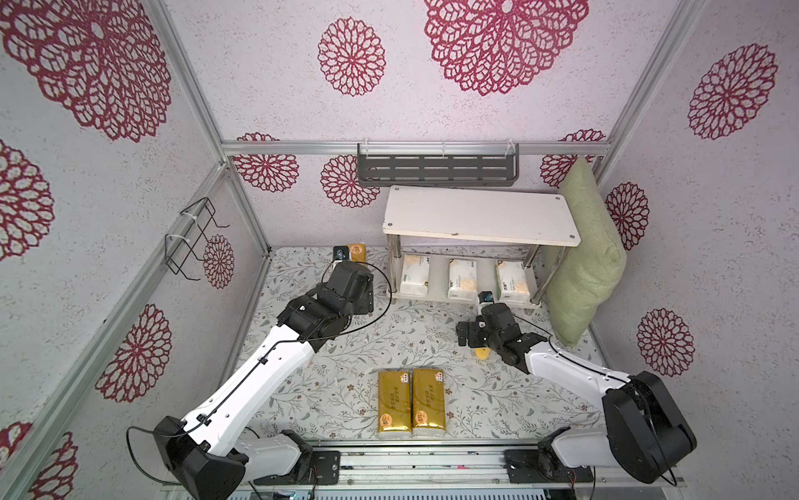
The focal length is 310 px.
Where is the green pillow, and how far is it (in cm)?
(583, 275), 77.6 cm
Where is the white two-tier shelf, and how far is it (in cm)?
(538, 219), 82.6 cm
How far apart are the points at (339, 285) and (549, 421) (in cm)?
69.5
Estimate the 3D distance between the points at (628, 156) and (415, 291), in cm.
75.4
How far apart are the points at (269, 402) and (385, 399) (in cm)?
33.5
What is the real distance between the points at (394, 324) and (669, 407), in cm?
70.4
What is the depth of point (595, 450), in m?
0.543
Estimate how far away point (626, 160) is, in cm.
92.1
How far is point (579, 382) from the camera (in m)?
0.519
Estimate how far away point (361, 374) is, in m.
0.911
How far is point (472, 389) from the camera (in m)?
0.884
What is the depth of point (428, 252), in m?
1.231
